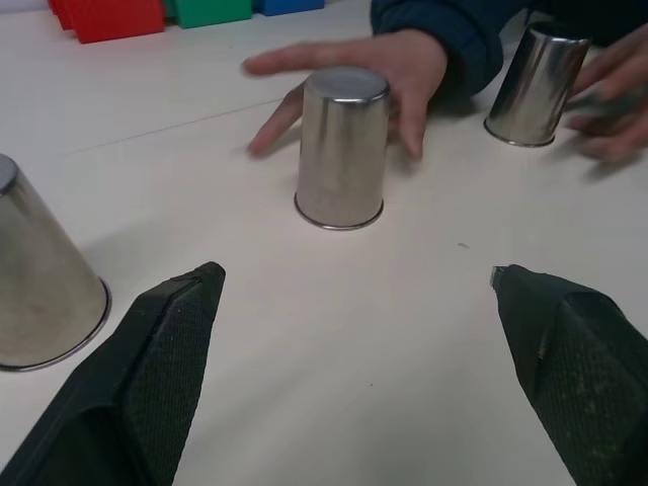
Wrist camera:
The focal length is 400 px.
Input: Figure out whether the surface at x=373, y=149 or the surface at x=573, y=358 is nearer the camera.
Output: surface at x=573, y=358
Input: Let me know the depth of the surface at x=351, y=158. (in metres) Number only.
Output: 0.218
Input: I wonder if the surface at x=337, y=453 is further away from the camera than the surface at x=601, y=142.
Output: No.
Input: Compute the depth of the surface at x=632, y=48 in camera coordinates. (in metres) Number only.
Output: 0.310
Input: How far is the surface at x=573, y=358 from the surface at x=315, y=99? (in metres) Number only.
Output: 0.172
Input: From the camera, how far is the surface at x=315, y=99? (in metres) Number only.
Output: 0.205
